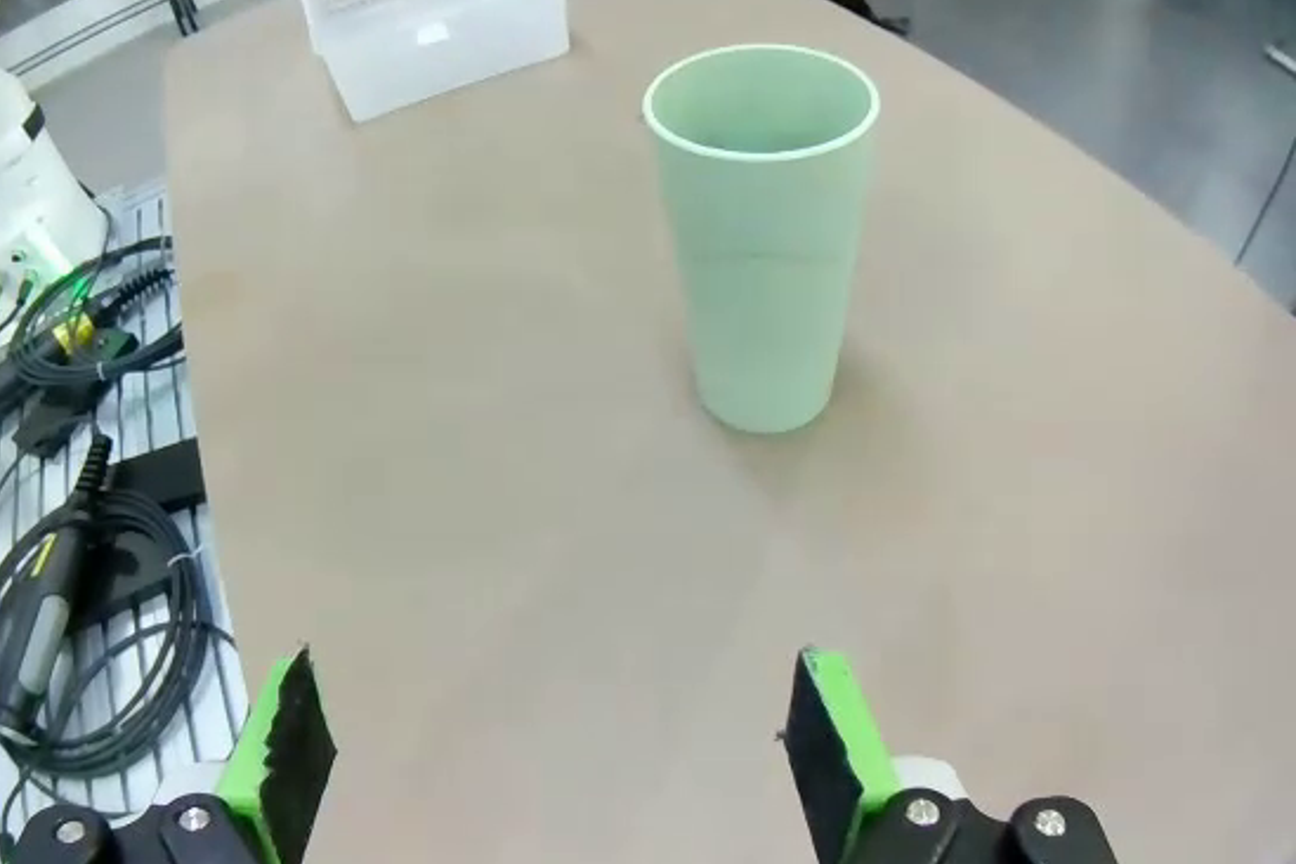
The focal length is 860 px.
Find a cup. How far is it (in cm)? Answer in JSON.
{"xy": [758, 239], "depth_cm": 29.5}
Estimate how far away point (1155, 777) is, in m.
0.25
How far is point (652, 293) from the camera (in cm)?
46.7
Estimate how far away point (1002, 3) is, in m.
2.38
